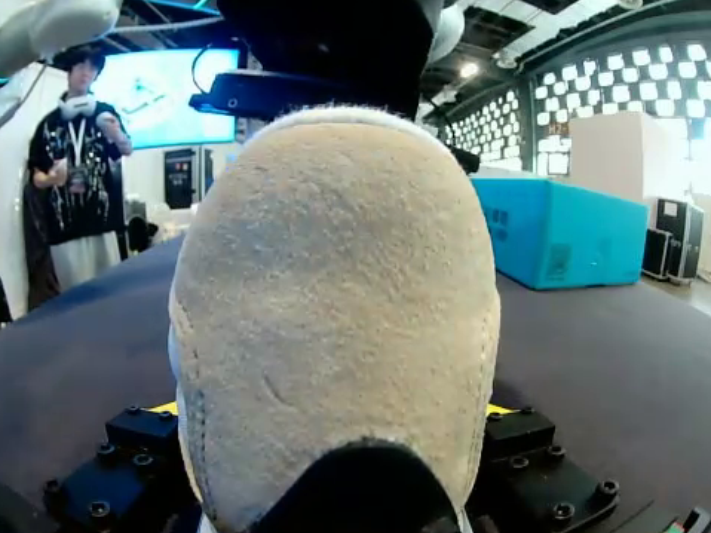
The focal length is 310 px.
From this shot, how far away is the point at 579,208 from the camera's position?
33.7 cm

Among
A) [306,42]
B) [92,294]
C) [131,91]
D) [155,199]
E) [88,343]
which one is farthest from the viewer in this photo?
[155,199]

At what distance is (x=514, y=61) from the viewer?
15.019 feet

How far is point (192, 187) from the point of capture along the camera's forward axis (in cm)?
391.0

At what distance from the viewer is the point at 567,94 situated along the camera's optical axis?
420.9 cm

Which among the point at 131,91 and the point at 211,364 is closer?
the point at 211,364

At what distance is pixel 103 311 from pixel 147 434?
0.937 feet

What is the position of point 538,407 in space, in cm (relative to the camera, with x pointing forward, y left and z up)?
(14.9, -11.0, -8.2)

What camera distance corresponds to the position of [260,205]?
54 mm

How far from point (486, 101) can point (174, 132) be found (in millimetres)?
6794

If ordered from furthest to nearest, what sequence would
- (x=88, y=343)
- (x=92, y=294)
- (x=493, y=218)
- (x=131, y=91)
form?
(x=131, y=91), (x=493, y=218), (x=92, y=294), (x=88, y=343)

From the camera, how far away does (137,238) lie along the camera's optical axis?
2.831m

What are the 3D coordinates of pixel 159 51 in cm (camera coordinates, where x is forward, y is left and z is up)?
(129.5, 116.3, 135.3)

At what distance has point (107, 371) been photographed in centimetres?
15.8

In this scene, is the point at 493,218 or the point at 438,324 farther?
the point at 493,218

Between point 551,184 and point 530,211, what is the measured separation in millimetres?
49

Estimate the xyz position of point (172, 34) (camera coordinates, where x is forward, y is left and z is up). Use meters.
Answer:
(3.077, 2.597, 3.501)

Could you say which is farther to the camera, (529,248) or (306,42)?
(529,248)

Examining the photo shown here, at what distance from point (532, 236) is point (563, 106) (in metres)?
6.267

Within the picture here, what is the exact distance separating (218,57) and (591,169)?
5736 mm

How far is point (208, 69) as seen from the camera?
146.8 cm

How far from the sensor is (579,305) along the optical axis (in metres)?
0.307

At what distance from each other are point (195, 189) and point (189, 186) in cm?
11.1
